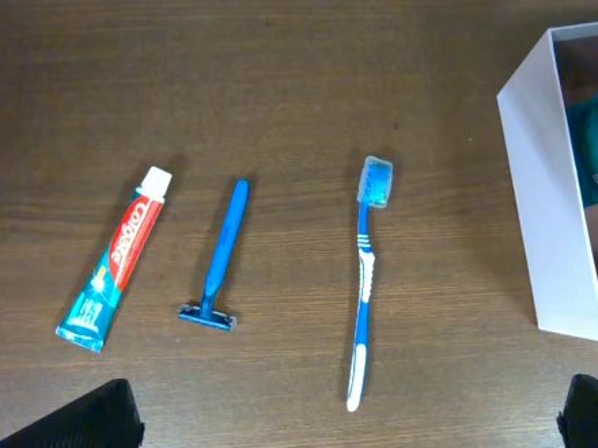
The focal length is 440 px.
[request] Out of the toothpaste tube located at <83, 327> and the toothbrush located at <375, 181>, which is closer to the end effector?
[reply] the toothbrush
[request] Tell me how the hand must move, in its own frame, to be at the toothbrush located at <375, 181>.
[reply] right: 0.6 inches, down: 1.2 inches, forward: 9.8 inches
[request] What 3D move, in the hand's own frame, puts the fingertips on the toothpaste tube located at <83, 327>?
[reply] left: 7.8 inches, down: 4.8 inches, forward: 7.5 inches
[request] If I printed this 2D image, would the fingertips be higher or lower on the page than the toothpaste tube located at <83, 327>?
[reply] lower
